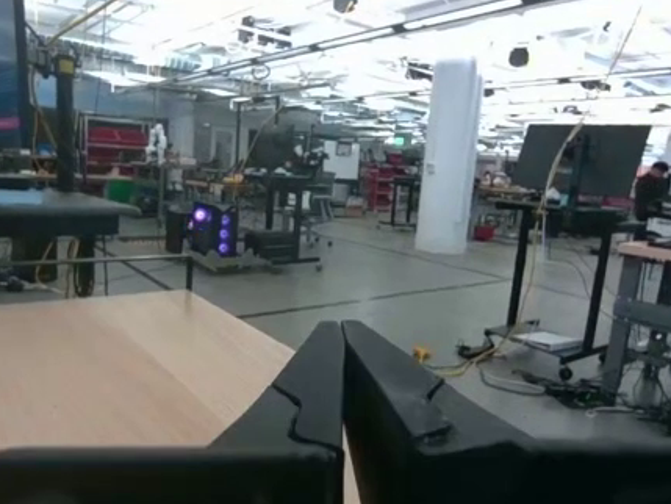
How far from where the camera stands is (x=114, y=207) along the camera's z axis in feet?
3.798

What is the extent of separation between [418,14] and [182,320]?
18.629ft

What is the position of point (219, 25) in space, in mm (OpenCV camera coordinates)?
(-1218, -2369, 5219)

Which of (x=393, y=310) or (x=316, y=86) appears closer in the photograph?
(x=393, y=310)

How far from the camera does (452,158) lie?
567.7 cm

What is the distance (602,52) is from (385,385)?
20.009 feet

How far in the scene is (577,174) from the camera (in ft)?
9.440

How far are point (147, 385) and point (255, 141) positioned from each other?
5248 mm

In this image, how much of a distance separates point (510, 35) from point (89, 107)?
14.738ft

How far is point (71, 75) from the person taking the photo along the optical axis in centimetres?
139.7

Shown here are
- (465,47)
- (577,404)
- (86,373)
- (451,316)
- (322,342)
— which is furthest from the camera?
(465,47)

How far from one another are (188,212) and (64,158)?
3560mm

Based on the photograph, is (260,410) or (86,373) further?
(86,373)

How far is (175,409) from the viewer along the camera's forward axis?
0.243 m

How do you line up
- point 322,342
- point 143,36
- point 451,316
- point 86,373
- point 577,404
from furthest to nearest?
point 143,36 → point 451,316 → point 577,404 → point 86,373 → point 322,342

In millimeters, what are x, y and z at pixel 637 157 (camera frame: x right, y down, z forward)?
(1581, -499, 2821)

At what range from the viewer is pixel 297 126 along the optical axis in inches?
220.38

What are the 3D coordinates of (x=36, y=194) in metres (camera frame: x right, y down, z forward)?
(-0.742, -0.142, 1.193)

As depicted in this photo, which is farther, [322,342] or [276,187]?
[276,187]

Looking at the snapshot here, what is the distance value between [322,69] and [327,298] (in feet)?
9.313

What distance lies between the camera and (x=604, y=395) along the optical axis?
2.674 metres

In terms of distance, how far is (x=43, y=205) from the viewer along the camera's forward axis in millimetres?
1019

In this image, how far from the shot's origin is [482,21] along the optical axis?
17.521 ft
